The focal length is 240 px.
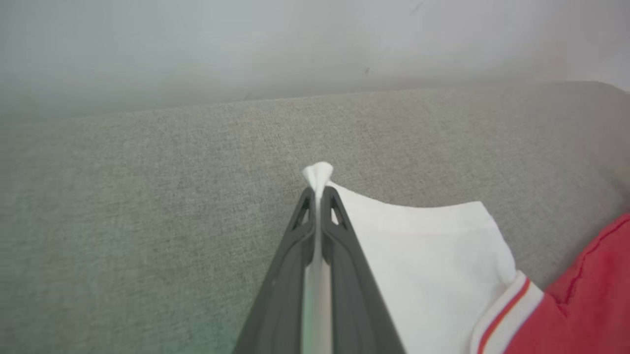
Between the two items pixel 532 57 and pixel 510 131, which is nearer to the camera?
pixel 510 131

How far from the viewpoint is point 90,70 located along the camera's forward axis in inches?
8.21

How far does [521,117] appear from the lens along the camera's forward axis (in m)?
0.230

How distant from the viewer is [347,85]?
0.326 meters

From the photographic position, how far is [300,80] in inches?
11.66

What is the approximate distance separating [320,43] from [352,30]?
37 mm

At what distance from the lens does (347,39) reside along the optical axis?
0.265 m

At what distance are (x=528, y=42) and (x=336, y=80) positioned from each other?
312 millimetres

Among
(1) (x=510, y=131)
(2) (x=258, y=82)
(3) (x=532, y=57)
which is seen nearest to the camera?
(1) (x=510, y=131)

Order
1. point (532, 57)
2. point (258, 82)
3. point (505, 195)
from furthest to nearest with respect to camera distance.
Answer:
point (532, 57) → point (258, 82) → point (505, 195)

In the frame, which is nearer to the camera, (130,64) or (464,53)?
(130,64)

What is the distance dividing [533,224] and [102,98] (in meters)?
0.388

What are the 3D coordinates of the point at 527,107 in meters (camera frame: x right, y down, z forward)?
(0.228, -0.068, 0.246)

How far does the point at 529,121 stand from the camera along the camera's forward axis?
23.0cm

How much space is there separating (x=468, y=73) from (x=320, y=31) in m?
0.273

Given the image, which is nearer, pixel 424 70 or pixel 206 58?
pixel 206 58

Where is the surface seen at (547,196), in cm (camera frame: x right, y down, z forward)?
(17.7, 2.0, 17.4)

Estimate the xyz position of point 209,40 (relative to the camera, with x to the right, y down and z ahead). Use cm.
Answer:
(-9.8, -12.3, 22.1)

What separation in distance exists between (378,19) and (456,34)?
125 millimetres

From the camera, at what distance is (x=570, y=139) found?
0.766 ft

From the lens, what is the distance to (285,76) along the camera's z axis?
11.18 inches

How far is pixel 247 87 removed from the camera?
281mm
